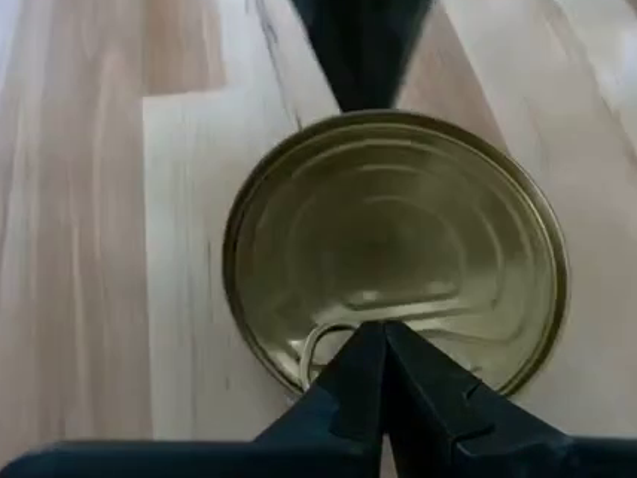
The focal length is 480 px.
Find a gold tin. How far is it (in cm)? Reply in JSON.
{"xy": [393, 222], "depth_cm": 12.9}
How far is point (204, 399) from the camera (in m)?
0.13
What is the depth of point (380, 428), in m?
0.06
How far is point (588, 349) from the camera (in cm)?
14.5
